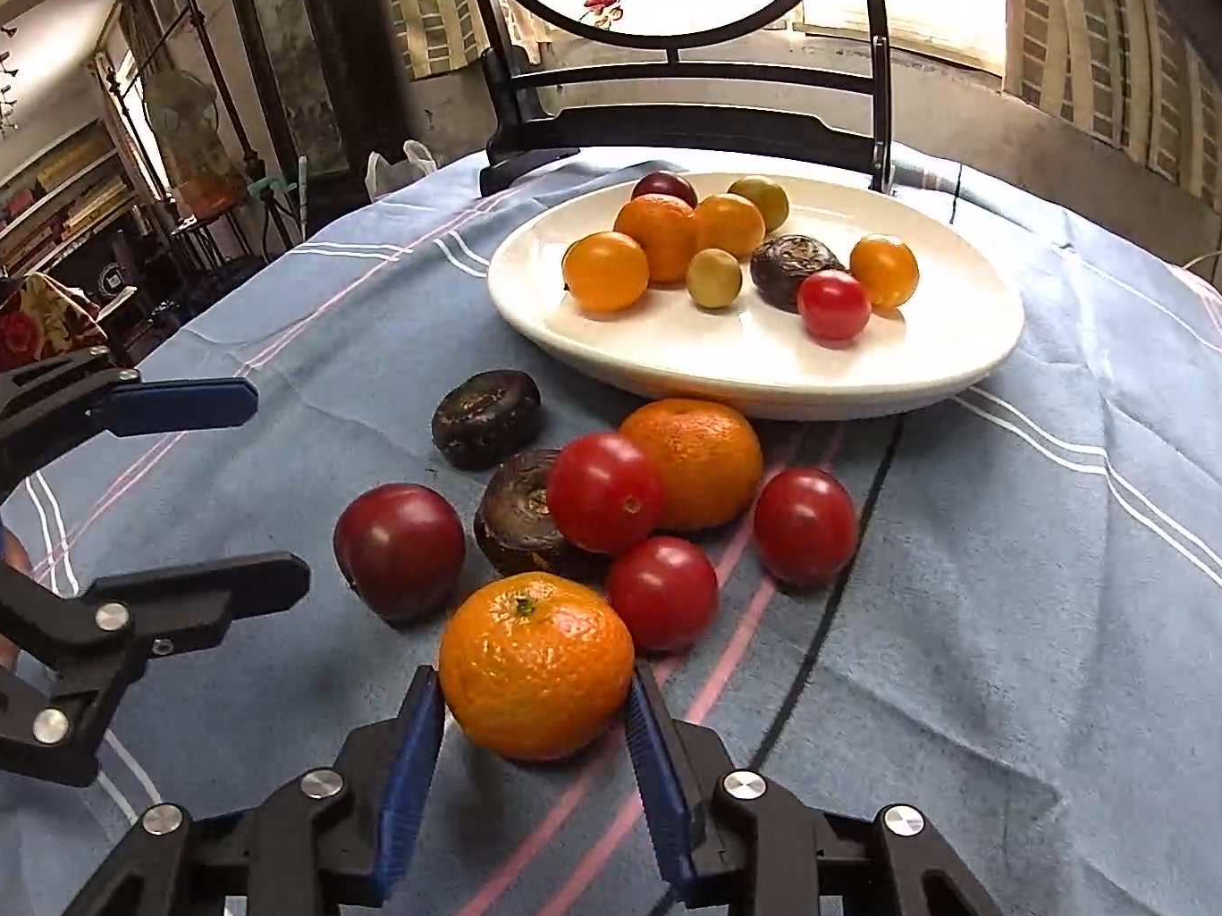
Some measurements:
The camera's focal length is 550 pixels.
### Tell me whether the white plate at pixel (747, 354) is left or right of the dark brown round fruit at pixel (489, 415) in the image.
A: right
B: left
A

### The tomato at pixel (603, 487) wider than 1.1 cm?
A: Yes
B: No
A

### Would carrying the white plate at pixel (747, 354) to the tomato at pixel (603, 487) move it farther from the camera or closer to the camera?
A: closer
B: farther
A

